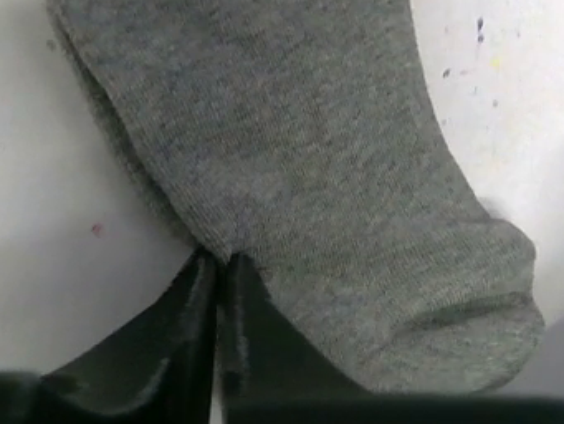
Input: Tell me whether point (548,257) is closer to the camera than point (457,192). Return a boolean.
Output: false
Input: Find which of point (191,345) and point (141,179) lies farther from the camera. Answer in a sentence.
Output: That's point (141,179).
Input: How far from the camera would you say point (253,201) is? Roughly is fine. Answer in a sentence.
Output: I'd say 15 cm.
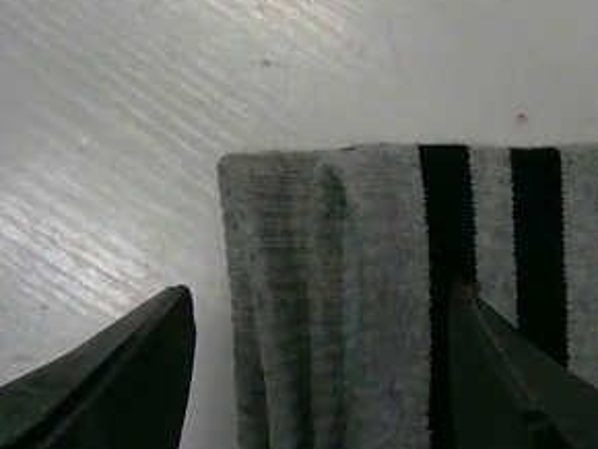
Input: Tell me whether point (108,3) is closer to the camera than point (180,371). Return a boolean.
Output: false
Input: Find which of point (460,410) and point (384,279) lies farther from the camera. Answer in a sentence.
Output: That's point (384,279).
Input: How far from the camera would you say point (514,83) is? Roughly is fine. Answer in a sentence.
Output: I'd say 17 cm.
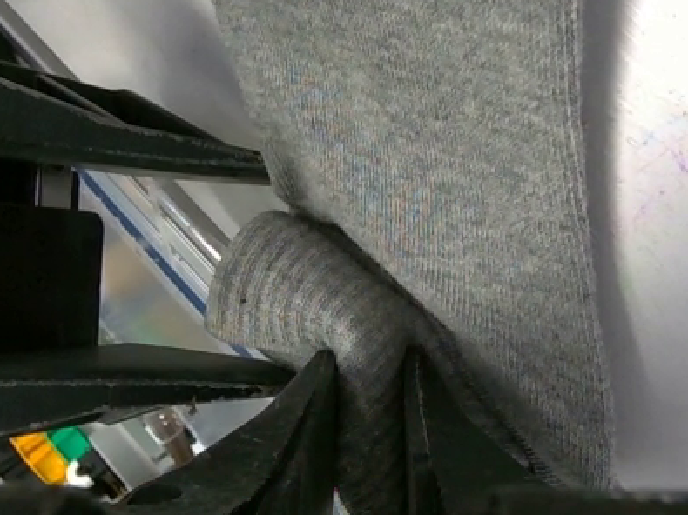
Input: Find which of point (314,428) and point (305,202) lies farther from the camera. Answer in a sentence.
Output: That's point (305,202).
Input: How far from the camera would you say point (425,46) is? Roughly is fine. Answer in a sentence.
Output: I'd say 10 cm.
